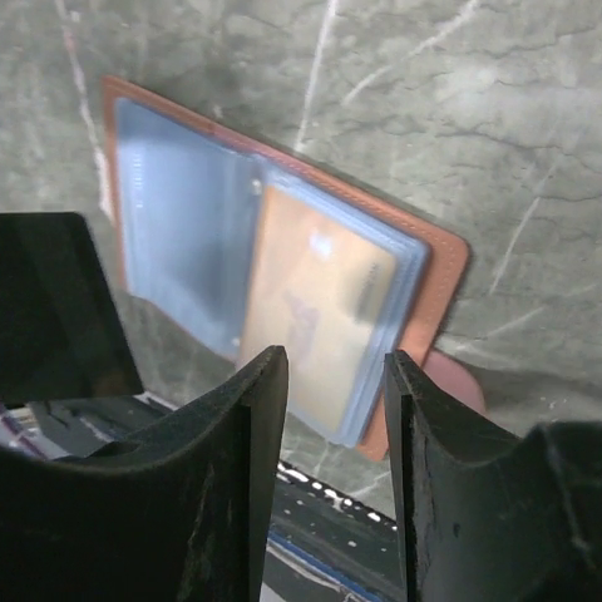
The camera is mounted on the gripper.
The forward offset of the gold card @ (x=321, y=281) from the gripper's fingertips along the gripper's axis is 0.029 meters.
